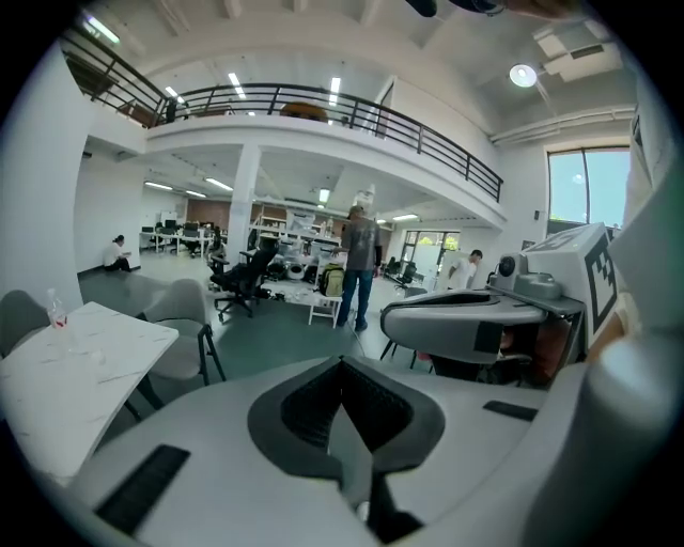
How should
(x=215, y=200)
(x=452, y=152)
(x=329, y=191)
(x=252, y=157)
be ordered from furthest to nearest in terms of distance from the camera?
(x=215, y=200)
(x=329, y=191)
(x=452, y=152)
(x=252, y=157)

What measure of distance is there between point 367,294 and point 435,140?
3.358 metres

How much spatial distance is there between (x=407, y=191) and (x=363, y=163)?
5.067ft

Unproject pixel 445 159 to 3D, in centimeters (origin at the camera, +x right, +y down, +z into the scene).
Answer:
(211.9, -236.8, 255.3)

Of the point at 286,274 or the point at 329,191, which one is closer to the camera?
the point at 286,274

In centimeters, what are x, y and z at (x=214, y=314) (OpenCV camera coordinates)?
(-172.3, 53.5, 183.7)

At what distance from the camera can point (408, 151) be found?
2.155 meters

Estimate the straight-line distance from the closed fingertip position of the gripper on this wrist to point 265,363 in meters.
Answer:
1.670

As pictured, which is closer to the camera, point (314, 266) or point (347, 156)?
point (347, 156)

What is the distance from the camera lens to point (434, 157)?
2.494 metres

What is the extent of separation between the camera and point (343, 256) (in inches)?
99.30

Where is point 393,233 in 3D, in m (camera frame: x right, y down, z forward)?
(1.923, -1.539, 5.671)

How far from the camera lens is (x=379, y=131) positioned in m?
2.245

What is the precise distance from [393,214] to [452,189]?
7.568 ft

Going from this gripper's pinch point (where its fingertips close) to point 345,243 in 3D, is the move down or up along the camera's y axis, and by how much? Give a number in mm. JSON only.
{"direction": "up", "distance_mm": 479}

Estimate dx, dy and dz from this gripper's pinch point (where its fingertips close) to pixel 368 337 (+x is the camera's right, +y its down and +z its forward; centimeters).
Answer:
(36.7, 81.2, 205.4)

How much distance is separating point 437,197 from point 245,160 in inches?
132.28

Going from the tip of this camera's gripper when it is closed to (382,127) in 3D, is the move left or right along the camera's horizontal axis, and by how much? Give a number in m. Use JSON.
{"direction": "right", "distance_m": 0.720}

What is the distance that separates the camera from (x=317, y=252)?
246.5cm

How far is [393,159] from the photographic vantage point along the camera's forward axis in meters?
2.229

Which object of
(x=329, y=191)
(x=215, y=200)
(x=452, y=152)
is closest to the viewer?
(x=452, y=152)

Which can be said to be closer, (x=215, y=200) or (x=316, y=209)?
(x=316, y=209)

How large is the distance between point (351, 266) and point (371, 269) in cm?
27.3

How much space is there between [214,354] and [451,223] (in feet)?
19.345

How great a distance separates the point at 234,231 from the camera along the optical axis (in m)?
2.176

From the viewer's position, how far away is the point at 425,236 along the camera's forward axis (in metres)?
5.117

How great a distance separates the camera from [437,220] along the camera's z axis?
4.708m
